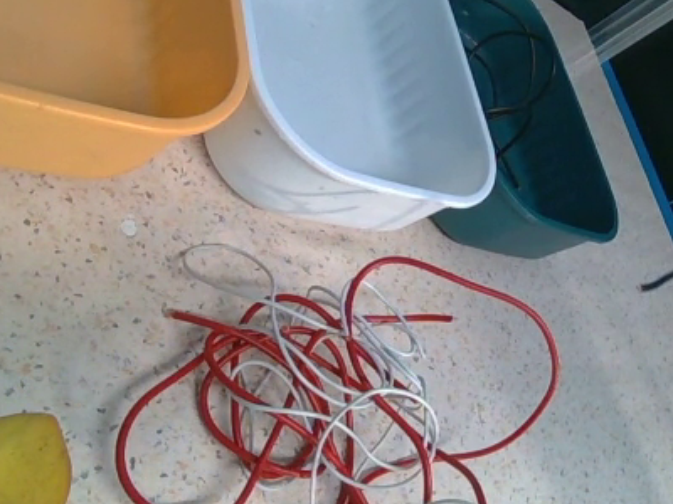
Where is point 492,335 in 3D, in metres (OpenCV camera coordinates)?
(0.100, 0.053, 0.418)

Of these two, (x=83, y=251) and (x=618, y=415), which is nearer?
(x=83, y=251)

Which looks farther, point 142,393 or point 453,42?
point 453,42

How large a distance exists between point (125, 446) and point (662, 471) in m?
0.424

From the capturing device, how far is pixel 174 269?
0.936 feet

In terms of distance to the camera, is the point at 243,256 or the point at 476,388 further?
the point at 476,388

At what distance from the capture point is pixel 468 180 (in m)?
0.361

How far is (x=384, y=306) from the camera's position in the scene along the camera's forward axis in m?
0.364

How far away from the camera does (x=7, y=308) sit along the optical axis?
236 millimetres

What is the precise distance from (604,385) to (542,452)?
0.117 meters

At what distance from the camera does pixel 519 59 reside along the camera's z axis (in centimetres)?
54.5

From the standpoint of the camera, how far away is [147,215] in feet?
0.942

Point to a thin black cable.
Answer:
[495, 63]

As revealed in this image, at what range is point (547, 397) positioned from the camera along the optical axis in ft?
1.103

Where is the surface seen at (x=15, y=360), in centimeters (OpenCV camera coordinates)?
(-10.8, 3.6, 23.1)

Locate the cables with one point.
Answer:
[328, 434]

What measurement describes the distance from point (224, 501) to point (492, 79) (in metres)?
0.423

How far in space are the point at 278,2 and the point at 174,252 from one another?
0.642 feet

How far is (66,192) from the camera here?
267mm
